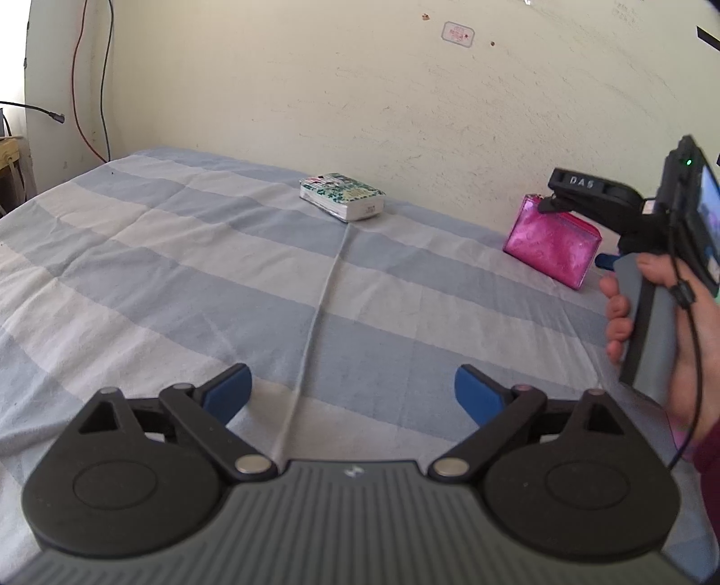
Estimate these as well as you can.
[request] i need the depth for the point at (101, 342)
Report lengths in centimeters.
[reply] 14.7 cm.
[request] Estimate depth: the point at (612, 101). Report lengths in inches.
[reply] It's about 9.9 in away.
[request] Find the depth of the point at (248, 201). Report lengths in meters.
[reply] Somewhere near 0.304 m.
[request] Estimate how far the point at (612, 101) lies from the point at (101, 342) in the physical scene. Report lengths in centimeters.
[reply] 51.4 cm or so.
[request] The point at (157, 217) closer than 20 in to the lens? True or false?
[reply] true
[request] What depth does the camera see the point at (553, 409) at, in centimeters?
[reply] Depth: 8.0 cm.
